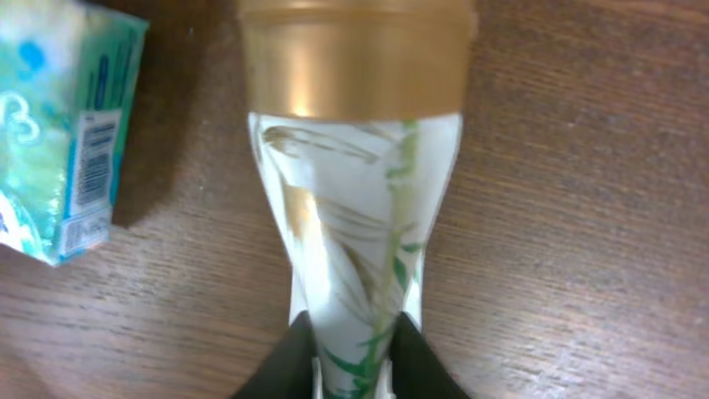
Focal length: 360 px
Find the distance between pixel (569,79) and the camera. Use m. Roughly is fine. 0.10 meters
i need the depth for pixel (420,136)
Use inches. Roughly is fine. 4 inches
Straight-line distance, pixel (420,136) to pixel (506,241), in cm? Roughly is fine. 5 centimeters
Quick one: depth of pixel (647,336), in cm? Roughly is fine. 12 centimeters
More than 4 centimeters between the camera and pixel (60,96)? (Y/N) Y
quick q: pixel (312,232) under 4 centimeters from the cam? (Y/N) N
